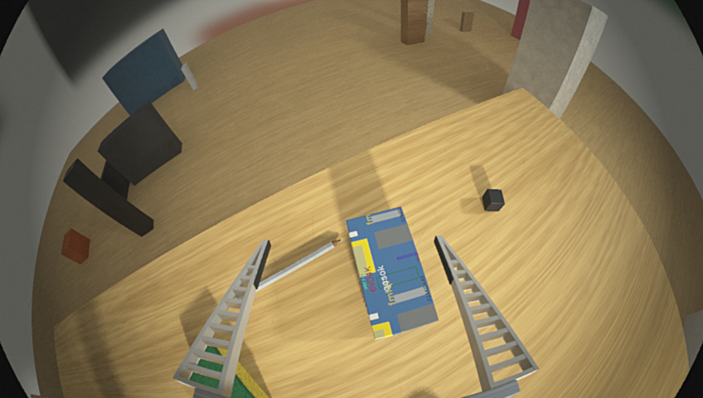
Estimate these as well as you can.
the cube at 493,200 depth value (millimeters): 240
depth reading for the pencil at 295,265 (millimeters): 241
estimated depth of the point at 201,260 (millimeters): 260
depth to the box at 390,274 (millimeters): 180
